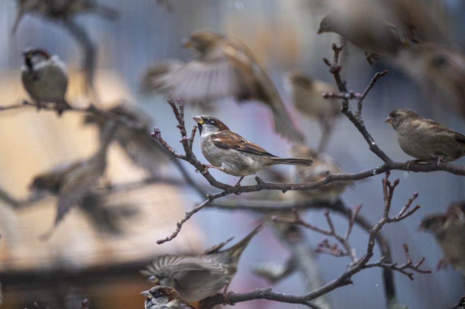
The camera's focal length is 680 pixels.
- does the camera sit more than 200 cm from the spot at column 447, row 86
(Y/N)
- N
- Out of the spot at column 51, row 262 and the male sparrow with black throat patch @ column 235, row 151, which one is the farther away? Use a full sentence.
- Between the spot at column 51, row 262 and the male sparrow with black throat patch @ column 235, row 151, the greater distance from the camera belongs to the spot at column 51, row 262.
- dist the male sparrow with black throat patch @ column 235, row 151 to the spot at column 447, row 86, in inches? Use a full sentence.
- In the real scene, the male sparrow with black throat patch @ column 235, row 151 and the spot at column 447, row 86 are separated by 16.0 in, point to point.
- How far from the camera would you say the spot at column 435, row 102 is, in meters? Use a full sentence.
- The range from the camera to the spot at column 435, row 102 is 1.019 m.
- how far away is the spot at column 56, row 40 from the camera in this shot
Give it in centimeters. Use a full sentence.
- From the viewpoint of this photo, the spot at column 56, row 40 is 112.1 cm away.
